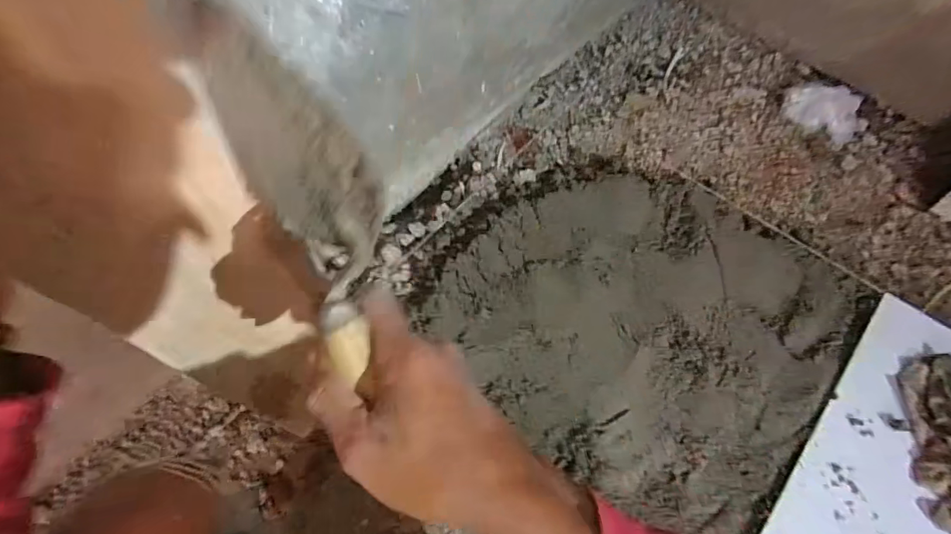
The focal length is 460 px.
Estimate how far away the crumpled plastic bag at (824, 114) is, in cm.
99.1
